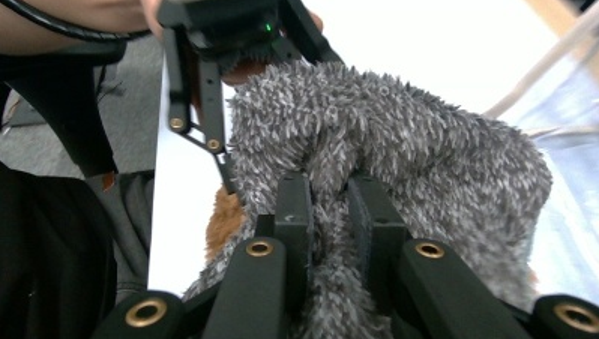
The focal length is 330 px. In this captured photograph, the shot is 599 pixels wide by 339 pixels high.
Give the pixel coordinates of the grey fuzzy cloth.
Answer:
[394,135]

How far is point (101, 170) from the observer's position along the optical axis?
55.0 cm

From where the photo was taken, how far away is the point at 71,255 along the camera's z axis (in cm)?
32.1

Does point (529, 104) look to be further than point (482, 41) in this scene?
No

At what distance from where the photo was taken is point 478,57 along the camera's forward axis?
41.6 cm

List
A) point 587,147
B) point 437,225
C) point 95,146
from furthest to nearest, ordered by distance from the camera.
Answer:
point 95,146, point 587,147, point 437,225

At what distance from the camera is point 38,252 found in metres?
0.302

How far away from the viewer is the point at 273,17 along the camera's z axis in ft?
0.584

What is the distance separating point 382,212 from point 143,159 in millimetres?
1190

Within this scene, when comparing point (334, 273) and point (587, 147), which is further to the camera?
point (587, 147)

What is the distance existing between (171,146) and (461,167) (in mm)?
290

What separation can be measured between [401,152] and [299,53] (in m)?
0.107

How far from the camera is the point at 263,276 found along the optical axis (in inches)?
2.44

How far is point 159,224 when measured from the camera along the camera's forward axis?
292mm

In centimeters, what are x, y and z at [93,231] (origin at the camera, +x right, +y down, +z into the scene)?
(-23.7, 7.2, 36.8)

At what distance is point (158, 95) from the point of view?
129.0 centimetres

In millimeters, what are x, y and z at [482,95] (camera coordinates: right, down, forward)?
(211, -86, 380)

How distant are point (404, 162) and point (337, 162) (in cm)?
2.5
